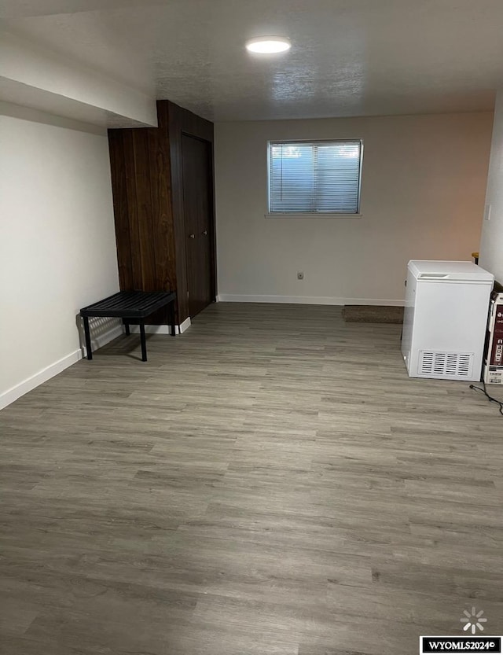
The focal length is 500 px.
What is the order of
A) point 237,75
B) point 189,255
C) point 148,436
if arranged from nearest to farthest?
point 148,436 < point 237,75 < point 189,255

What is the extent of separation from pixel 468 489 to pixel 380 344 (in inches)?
93.9

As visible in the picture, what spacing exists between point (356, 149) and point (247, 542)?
16.5 feet

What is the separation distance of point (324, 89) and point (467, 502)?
327 cm

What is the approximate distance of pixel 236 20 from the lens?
2.42 meters

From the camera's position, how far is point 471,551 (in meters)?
2.03

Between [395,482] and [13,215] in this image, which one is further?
[13,215]

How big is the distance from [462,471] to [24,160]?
3.43 m

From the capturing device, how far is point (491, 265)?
4195mm

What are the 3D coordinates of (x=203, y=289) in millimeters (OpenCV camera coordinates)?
(-580, -460, 6145)

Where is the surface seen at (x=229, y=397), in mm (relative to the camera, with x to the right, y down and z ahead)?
(-158, 494, 3555)

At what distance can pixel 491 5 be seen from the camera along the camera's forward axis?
2.28 m

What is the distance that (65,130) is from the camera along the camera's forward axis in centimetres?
403

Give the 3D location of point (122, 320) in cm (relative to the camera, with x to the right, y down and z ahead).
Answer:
(-132, -7, 512)

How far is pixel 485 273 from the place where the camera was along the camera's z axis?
12.3 ft

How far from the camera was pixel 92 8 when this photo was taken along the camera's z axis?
6.14 ft

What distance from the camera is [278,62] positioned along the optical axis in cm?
319

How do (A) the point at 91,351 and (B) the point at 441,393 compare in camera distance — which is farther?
(A) the point at 91,351

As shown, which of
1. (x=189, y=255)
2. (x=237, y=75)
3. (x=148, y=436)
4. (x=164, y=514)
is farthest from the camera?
(x=189, y=255)

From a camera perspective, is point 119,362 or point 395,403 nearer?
point 395,403

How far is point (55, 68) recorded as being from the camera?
9.73 feet

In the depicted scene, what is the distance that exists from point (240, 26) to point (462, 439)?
8.38ft

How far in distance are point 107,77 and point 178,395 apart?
231 centimetres
